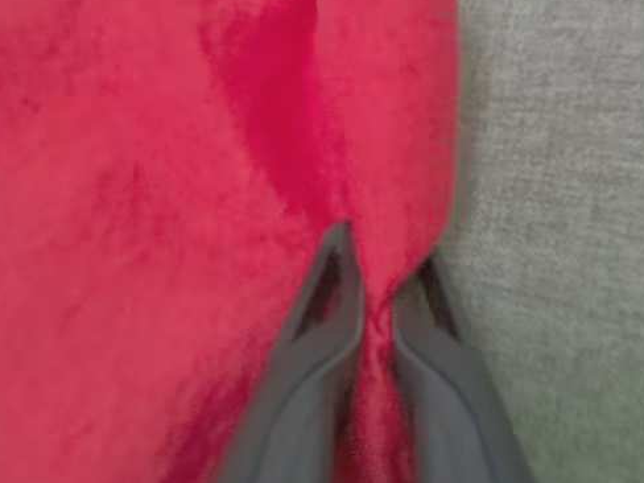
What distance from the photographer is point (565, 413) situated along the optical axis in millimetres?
95

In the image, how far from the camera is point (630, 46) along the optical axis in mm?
109

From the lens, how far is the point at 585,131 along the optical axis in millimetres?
107

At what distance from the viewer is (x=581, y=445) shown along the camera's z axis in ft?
0.306

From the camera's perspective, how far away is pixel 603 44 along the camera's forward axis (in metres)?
0.111

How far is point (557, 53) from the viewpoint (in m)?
0.115

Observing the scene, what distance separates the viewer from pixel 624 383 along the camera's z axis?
0.093 meters

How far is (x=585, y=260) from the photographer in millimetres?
101

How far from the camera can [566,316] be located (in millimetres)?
99
